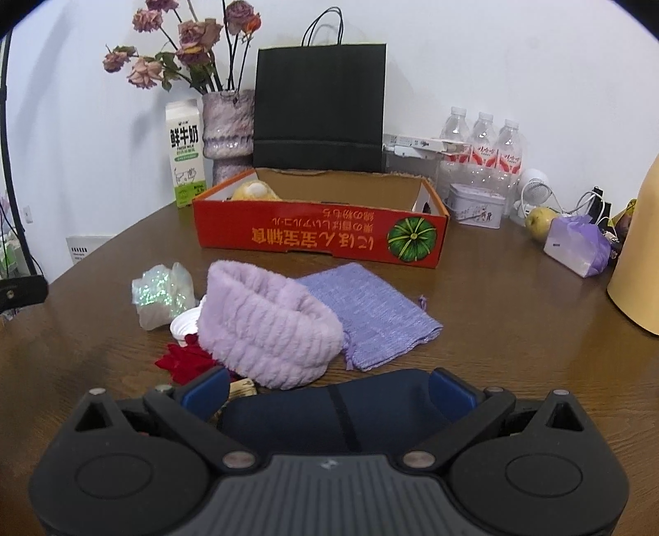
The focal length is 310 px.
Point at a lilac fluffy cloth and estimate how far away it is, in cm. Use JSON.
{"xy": [262, 323], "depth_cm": 17.3}
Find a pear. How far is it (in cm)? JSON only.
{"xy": [538, 220], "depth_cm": 45.8}
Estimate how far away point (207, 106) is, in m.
0.500
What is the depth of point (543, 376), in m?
0.216
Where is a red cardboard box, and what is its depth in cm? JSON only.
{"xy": [349, 215], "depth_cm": 34.6}
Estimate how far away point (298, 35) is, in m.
0.488
